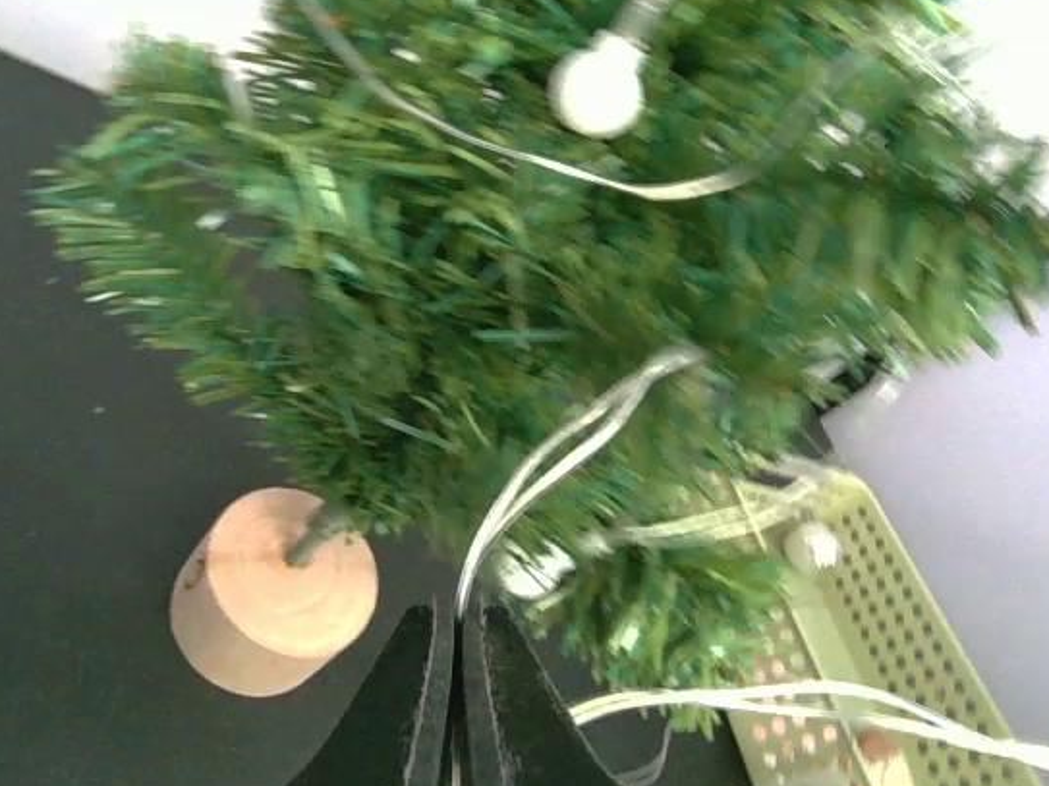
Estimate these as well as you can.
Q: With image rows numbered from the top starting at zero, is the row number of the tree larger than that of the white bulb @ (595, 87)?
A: yes
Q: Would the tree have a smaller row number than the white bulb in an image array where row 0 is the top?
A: no
